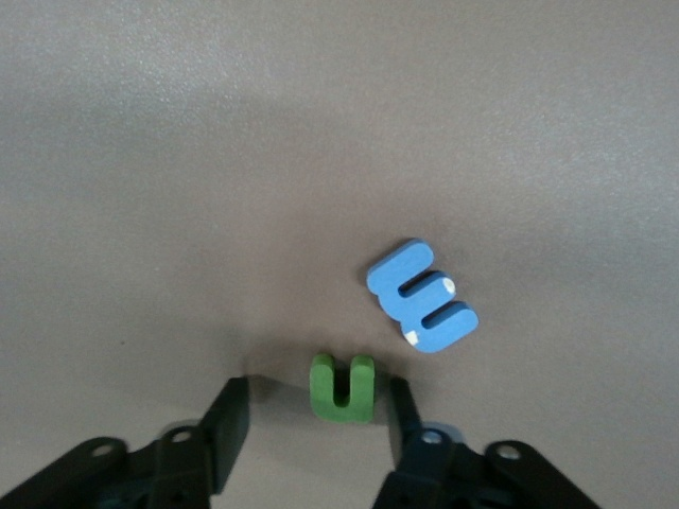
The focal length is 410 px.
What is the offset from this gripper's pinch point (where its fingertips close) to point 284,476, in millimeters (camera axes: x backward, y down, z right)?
(-2, 26, -13)

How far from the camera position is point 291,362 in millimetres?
153

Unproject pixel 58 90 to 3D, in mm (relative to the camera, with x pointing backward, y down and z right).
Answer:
(-134, -56, -94)

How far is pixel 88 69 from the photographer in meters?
0.132

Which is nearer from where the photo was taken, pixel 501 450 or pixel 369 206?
pixel 501 450

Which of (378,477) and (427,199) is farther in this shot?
(378,477)

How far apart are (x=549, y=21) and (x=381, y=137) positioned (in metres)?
0.059

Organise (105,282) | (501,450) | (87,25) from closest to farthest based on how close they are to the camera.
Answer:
(501,450), (87,25), (105,282)

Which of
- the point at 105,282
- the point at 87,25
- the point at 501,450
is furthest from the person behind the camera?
the point at 105,282

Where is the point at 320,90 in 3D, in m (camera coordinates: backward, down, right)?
(-0.129, -0.053, -0.007)

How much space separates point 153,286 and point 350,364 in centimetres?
7.7

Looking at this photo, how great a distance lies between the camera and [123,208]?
143 millimetres

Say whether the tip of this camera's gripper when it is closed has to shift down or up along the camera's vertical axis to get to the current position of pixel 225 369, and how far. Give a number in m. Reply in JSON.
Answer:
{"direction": "up", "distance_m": 0.020}

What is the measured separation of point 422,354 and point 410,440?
3.8cm

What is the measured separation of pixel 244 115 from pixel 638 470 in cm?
19.3

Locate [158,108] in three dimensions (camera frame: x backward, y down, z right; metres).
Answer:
(-0.134, -0.049, -0.060)

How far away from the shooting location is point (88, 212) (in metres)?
0.144

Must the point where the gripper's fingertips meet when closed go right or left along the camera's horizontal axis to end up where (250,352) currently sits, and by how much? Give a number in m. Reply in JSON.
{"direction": "left", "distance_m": 0.024}

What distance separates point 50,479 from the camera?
9.5 centimetres

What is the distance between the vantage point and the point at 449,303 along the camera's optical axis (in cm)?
14.3

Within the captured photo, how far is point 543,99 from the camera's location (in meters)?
0.126

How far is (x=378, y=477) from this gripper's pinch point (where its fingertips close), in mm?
35

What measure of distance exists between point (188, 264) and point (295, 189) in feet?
0.156

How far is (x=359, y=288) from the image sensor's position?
14.5 cm

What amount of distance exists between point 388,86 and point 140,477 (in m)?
0.130

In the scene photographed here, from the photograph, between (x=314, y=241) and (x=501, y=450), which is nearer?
(x=501, y=450)

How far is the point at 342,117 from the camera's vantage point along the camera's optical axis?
13.1cm
